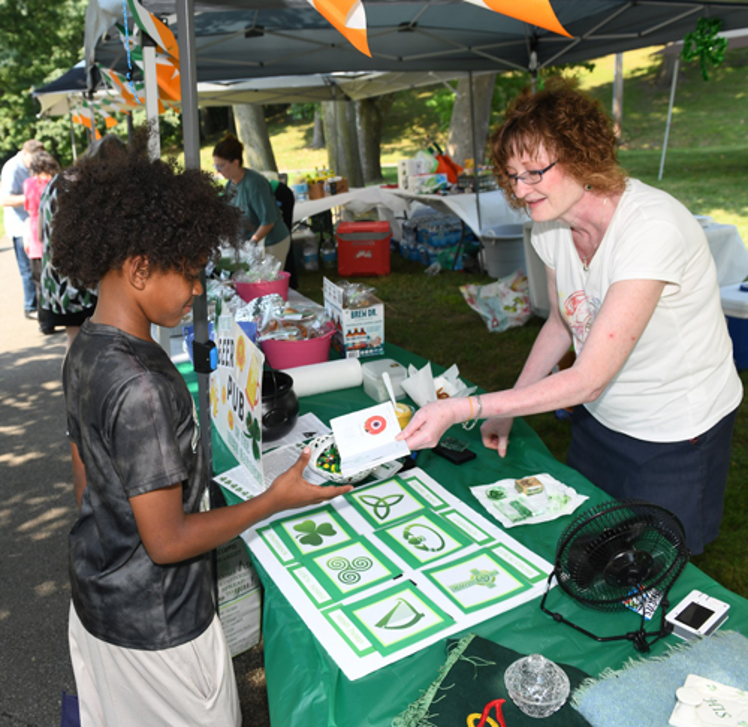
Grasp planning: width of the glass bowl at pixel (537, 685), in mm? About 115 mm across.
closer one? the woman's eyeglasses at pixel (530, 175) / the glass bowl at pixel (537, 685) Going with the glass bowl.
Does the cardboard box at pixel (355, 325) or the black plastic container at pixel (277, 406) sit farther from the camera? The cardboard box is more distant.
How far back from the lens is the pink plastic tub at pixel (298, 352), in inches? It's 119.2 in away.
